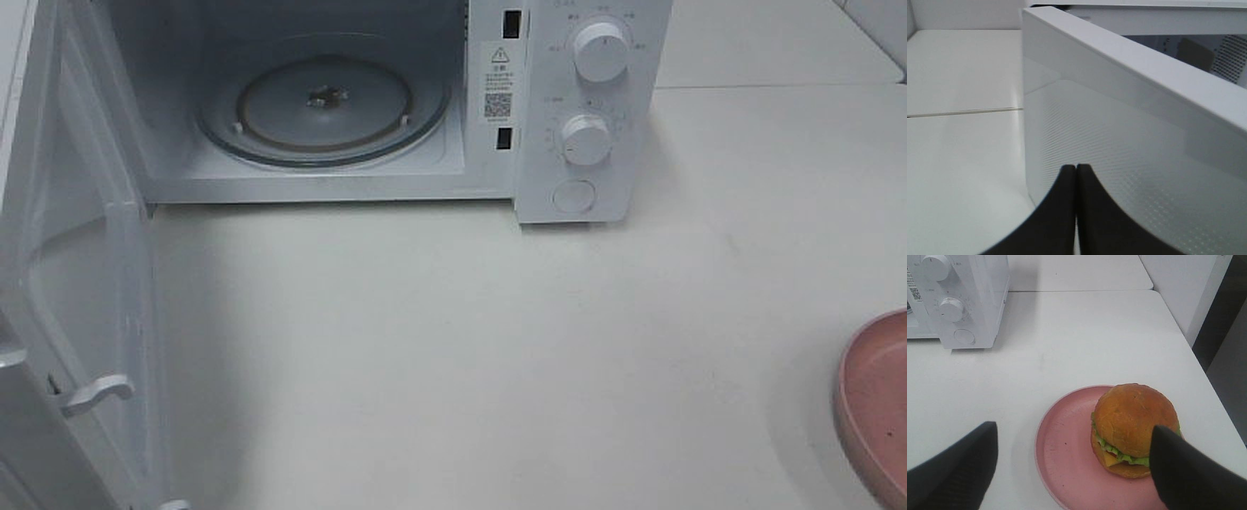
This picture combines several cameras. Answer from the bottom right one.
the pink plate at (1066,457) left/right from fingers (m; count right as positive): -0.012
axial distance tip to the pink plate at (1066,457) (m): 0.202
the burger at (1132,425) offset left or right of the fingertips (m; use signs: + is right): 0.066
forward gripper travel left to the burger at (1132,425) (m): 0.158
